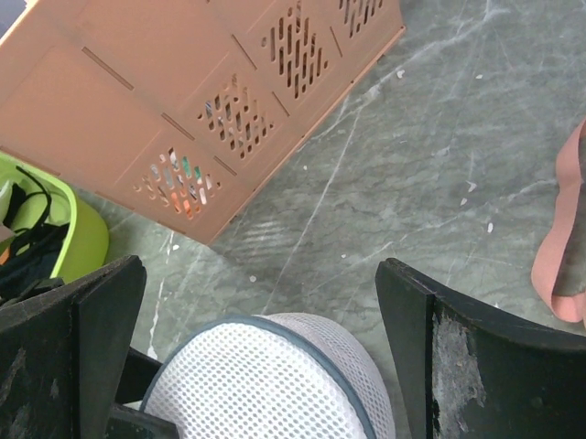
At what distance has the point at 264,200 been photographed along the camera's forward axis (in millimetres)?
439

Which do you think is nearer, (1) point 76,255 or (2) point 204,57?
(2) point 204,57

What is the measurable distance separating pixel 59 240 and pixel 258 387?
1.351ft

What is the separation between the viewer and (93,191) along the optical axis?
302 mm

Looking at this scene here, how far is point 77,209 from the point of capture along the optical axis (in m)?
0.43

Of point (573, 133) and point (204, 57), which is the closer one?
point (204, 57)

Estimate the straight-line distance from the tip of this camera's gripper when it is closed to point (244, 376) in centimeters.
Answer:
11.0

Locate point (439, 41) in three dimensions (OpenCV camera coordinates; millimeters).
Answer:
(154, -188, 423)

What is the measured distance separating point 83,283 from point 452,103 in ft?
1.25

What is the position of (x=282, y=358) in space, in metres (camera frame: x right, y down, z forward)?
(-0.006, 0.078, 0.224)

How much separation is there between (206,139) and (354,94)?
0.601 ft

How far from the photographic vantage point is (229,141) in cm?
36.8

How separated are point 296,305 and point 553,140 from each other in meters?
0.27

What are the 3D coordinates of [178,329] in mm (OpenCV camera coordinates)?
(-126, 120, 428)

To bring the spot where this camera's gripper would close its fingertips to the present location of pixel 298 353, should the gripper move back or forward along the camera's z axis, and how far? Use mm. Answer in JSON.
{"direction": "forward", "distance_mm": 73}

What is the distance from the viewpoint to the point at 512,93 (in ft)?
1.24

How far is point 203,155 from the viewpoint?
0.36 meters

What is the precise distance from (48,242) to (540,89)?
0.59 m

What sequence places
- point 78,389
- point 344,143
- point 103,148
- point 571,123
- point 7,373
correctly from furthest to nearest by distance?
1. point 344,143
2. point 571,123
3. point 103,148
4. point 78,389
5. point 7,373

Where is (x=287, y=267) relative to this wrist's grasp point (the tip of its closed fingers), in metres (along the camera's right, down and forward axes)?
(0.006, 0.031, 0.256)

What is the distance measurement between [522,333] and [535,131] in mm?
346

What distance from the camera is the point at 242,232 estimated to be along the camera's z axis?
437mm

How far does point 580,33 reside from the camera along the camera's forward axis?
1.223 feet

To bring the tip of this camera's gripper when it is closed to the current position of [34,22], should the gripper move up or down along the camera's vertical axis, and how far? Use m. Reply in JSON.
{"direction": "up", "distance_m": 0.126}

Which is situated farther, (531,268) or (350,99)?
(350,99)

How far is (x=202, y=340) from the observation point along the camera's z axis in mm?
246

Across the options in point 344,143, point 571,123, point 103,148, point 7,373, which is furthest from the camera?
point 344,143
